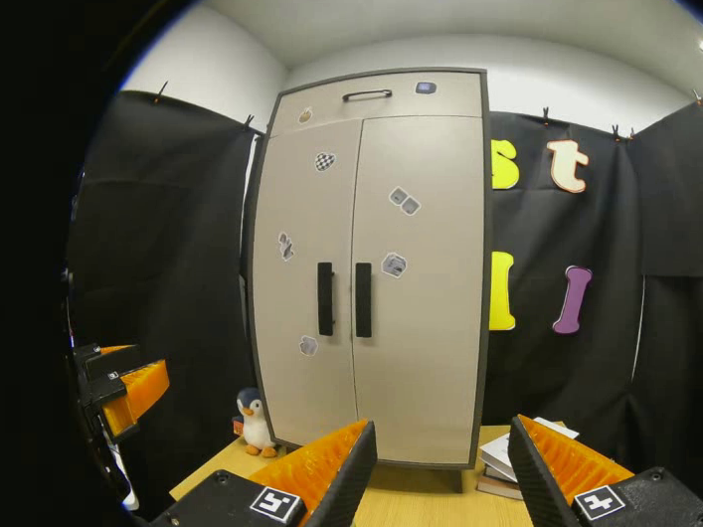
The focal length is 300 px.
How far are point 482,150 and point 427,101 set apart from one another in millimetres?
188

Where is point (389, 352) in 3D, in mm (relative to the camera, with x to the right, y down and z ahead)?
(66, 183, 527)

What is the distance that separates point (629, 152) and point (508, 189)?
0.755 meters

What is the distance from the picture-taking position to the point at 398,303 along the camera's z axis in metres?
0.526

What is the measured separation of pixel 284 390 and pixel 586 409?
1170mm

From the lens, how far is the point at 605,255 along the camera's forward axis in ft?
2.852

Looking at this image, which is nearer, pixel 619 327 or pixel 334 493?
pixel 334 493

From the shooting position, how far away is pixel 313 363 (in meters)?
0.583

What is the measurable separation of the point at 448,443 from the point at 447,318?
0.298 metres

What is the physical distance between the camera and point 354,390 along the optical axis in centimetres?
54.7

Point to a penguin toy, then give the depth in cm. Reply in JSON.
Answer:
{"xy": [256, 424], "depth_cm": 78.9}

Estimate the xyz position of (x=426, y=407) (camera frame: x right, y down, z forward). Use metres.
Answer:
(0.131, 0.307, 0.498)

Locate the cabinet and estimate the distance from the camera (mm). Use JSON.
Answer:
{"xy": [370, 277], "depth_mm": 538}

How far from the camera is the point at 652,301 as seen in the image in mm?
712

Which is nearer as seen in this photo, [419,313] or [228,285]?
[419,313]

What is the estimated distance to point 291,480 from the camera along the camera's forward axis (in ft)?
0.265

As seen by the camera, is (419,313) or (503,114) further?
(503,114)

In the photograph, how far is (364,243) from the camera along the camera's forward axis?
0.552 meters

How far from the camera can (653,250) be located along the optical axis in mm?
733
